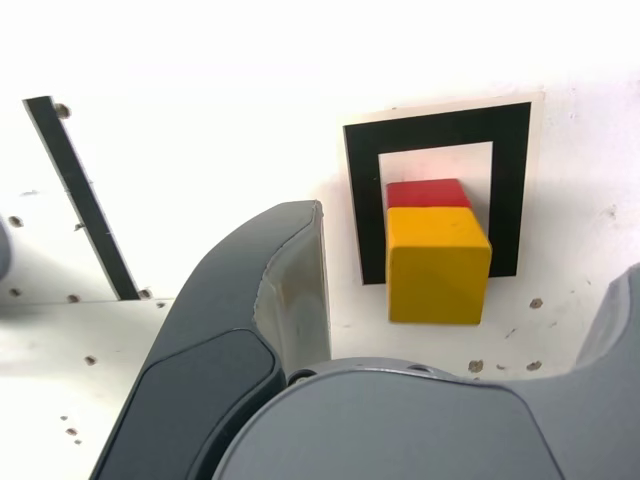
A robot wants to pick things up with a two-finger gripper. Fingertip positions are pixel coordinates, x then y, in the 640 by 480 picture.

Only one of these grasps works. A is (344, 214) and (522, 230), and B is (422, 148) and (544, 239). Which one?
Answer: A

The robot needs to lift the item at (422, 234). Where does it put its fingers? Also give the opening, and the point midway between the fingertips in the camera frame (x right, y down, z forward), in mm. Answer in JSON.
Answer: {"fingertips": [[363, 251], [495, 253]], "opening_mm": 64, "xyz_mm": [55, 6, 193]}

